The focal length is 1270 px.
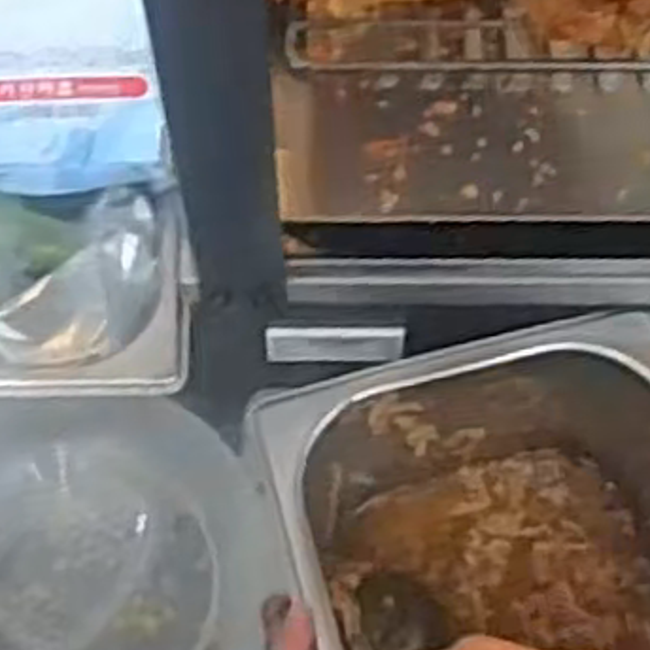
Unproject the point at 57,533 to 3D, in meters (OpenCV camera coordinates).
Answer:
(-0.121, 0.094, 0.577)

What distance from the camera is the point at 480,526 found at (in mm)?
571

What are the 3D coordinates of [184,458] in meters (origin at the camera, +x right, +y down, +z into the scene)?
(-0.065, 0.061, 0.586)

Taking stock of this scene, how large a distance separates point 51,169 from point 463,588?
259 mm

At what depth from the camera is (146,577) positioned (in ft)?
1.84

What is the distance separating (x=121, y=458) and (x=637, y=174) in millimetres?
262

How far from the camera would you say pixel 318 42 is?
57.1 centimetres

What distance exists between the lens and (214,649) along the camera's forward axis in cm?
55.0

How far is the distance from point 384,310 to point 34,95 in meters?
0.19

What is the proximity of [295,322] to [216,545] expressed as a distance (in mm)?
106

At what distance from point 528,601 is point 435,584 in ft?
0.13

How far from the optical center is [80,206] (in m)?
0.62

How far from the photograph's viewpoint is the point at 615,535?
0.56 meters

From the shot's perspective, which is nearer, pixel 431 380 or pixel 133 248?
pixel 431 380

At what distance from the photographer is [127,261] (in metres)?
0.58

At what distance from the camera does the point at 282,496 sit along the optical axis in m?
0.50

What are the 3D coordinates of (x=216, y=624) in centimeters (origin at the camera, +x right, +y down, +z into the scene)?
(-4.7, 12.9, 55.6)

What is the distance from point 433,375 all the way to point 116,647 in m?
0.18

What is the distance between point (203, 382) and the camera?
23.83 inches
